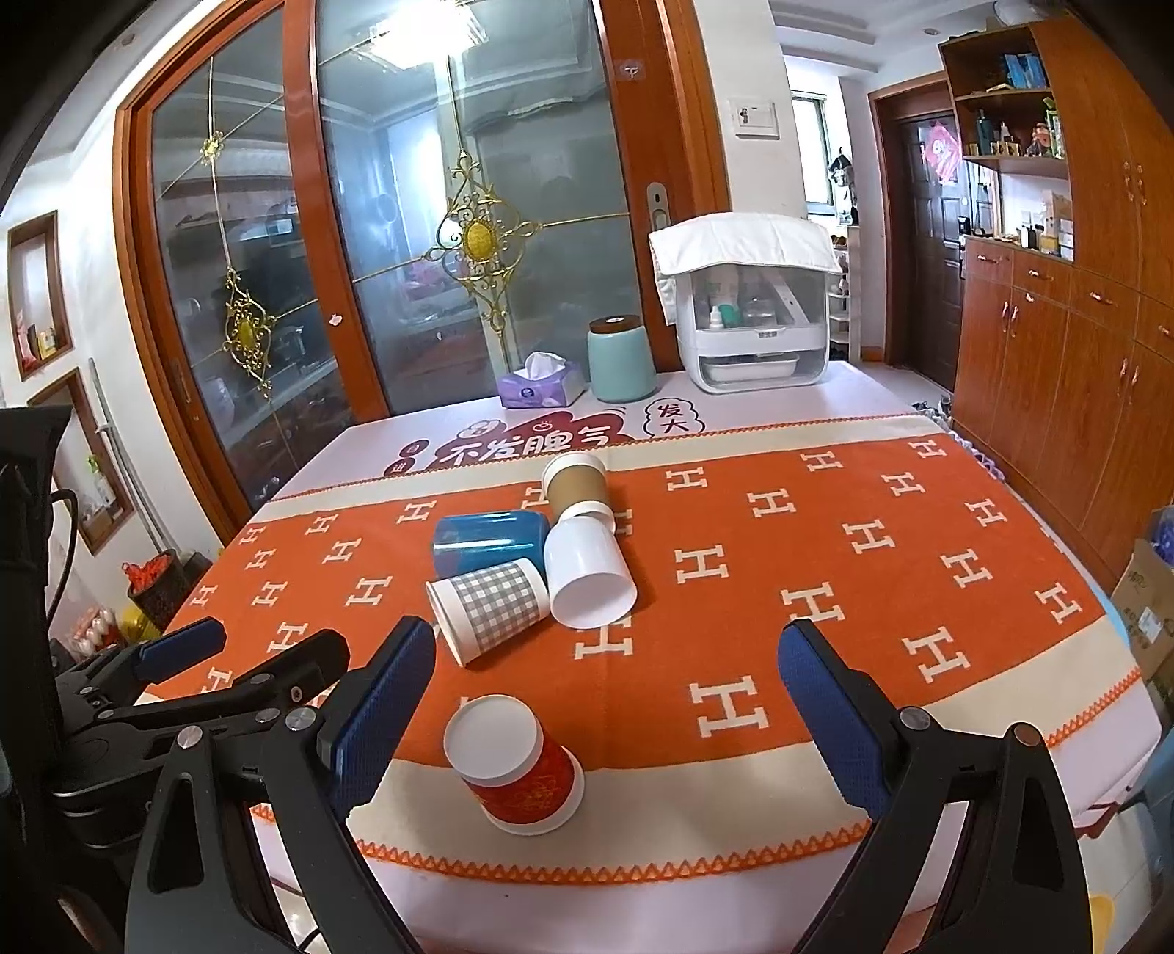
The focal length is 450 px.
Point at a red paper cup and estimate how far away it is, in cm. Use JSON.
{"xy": [523, 780], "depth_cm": 19.7}
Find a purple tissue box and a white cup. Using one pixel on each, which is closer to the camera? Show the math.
Purple tissue box: pixel (564, 385), depth: about 78.0 cm
White cup: pixel (588, 581), depth: about 33.7 cm
Compare the depths: 33.7 < 78.0
Answer: white cup
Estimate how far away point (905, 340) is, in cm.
286.9
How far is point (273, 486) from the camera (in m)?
1.353
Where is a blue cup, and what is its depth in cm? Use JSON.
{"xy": [467, 541], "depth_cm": 39.4}
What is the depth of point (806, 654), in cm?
9.9
